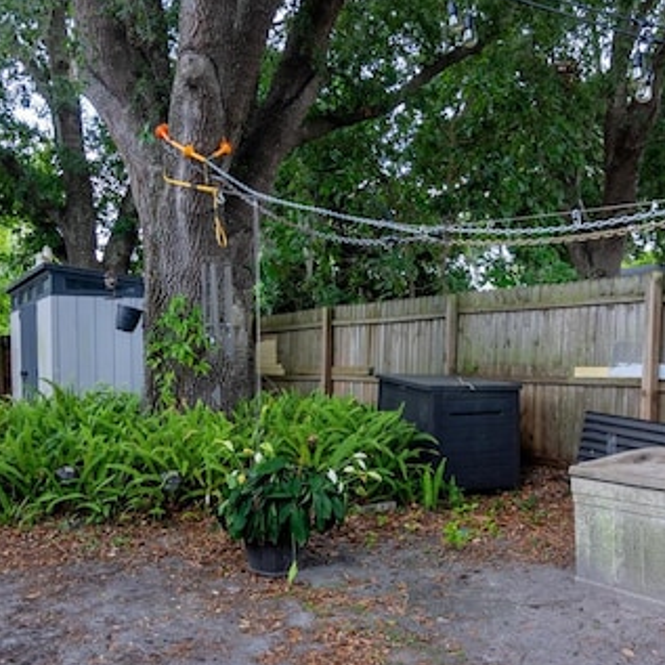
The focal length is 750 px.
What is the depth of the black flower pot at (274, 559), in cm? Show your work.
Endpoints: (245, 558), (297, 559)
Actual size ≈ 26.4 cm
Size in the image = √((297 - 245)² + (559 - 558)²) = 52 px
Depth = focal length × actual size / size in the image = 750 × 26.4 / 52 = 380.8 cm
